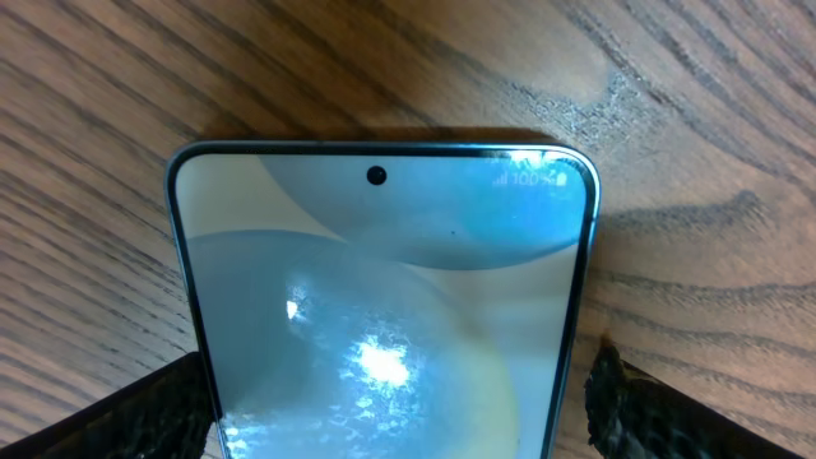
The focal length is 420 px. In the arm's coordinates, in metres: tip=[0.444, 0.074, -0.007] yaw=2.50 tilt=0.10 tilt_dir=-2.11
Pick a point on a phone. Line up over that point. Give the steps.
Phone: pixel (384, 256)
Spot straight below the gripper: (405, 376)
Offset right in the image ≈ -0.004 m
Offset up in the image ≈ 0.033 m
Image right, in the arm's axes = (cos(yaw), sin(yaw)) = (cos(2.50), sin(2.50)) = (-0.801, 0.598)
Image up, in the arm's axes = (-sin(yaw), cos(yaw)) = (-0.598, -0.801)
Move = offset right × image right + offset up × image up = -0.004 × (-0.801, 0.598) + 0.033 × (-0.598, -0.801) = (-0.017, -0.029) m
Target = tip + move = (0.444, 0.074) + (-0.017, -0.029) = (0.427, 0.045) m
Length of the move = √((-0.017)² + (-0.029)²) = 0.034 m
Lined up before the move (within 0.02 m)? 0.034 ≥ 0.02, so no
